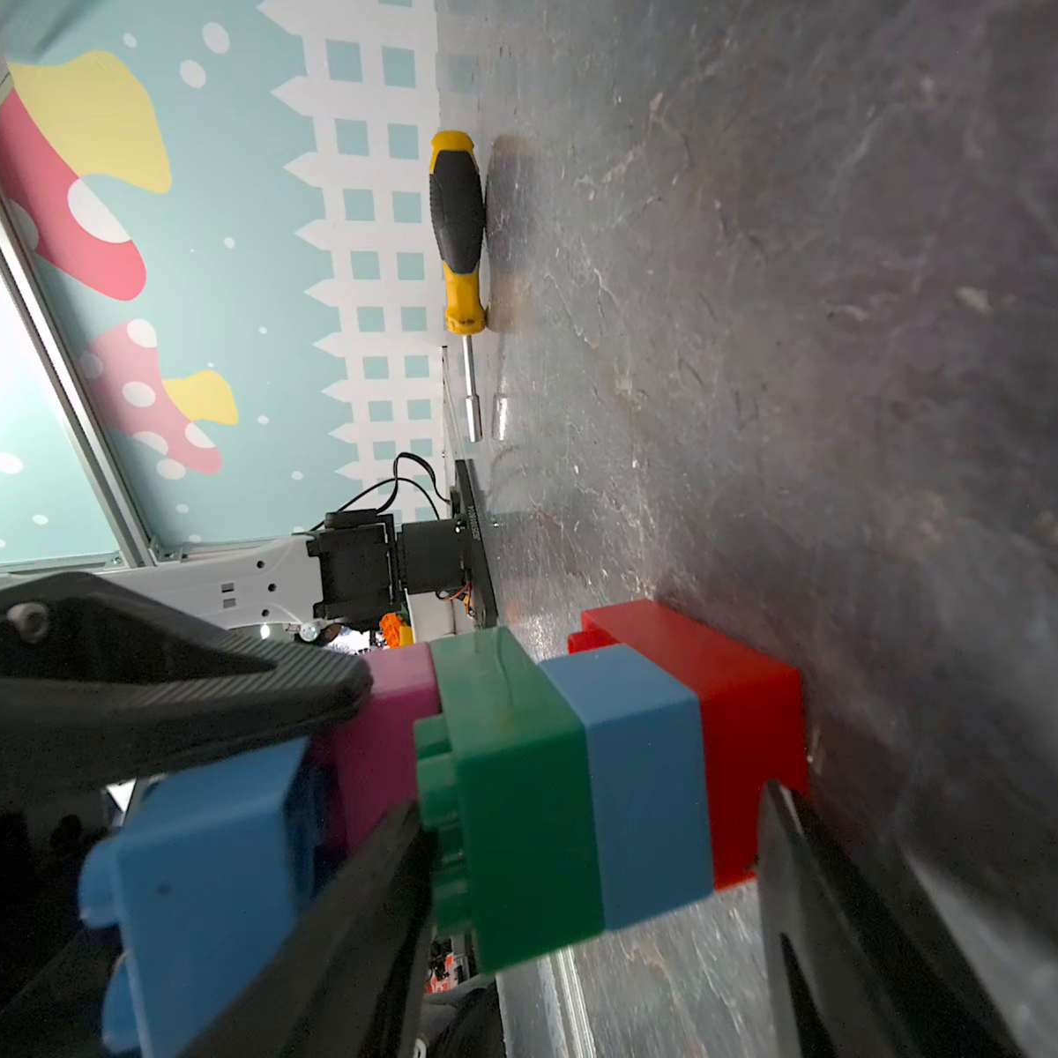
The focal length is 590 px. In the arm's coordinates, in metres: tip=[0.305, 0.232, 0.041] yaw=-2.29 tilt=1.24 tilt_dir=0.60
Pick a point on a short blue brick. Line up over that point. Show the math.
Short blue brick: at (642, 779)
Where the gripper would land: (590, 849)
Error right in the image ≈ 0.001 m
Error up in the image ≈ 0.011 m
Image right, in the arm's axes = (cos(yaw), sin(yaw)) = (cos(-2.29), sin(-2.29)) = (-0.659, -0.752)
Image up, in the arm's axes = (-sin(yaw), cos(yaw)) = (0.752, -0.659)
Move = error right × image right + error up × image up = 0.001 × (-0.659, -0.752) + 0.011 × (0.752, -0.659) = (0.008, -0.008) m
Target = tip + move = (0.305, 0.232) + (0.008, -0.008) = (0.313, 0.224) m
Length of the move = √(0.008² + (-0.008)²) = 0.011 m
Already lined up (within 0.02 m)? 0.011 < 0.02, so yes
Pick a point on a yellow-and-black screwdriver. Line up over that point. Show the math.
Yellow-and-black screwdriver: at (458, 227)
Where the gripper would land: (590, 849)
Error right in the image ≈ -0.306 m
Error up in the image ≈ 0.143 m
Image right, in the arm's axes = (cos(yaw), sin(yaw)) = (cos(-2.29), sin(-2.29)) = (-0.659, -0.752)
Image up, in the arm's axes = (-sin(yaw), cos(yaw)) = (0.752, -0.659)
Move = error right × image right + error up × image up = -0.306 × (-0.659, -0.752) + 0.143 × (0.752, -0.659) = (0.309, 0.136) m
Target = tip + move = (0.305, 0.232) + (0.309, 0.136) = (0.614, 0.368) m
Length of the move = √(0.309² + 0.136²) = 0.338 m
Already lined up (within 0.02 m)? 0.338 ≥ 0.02, so no
